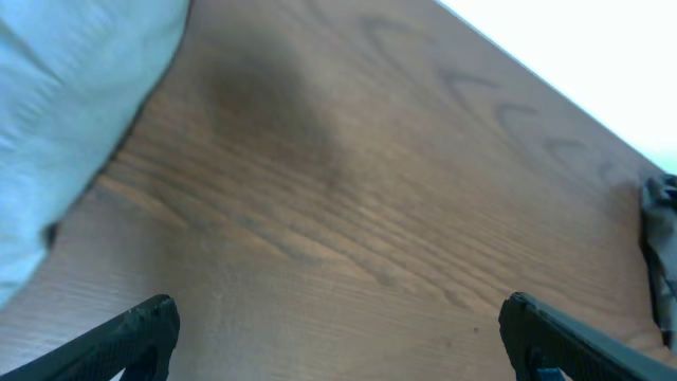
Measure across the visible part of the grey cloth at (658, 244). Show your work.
True size ~ 23.9 cm
Opposite edges: (658, 177), (658, 325)
Size in the image = 325 - 177 = 148 px
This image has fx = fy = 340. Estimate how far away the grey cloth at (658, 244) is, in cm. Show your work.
Depth = focal length * true size / size in the image = 340 * 23.9 / 148 = 54.9 cm
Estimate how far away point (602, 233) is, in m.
0.512
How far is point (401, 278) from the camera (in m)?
0.320
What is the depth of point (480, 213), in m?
0.390
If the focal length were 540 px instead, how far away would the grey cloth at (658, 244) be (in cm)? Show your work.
Depth = focal length * true size / size in the image = 540 * 23.9 / 148 = 87.2 cm
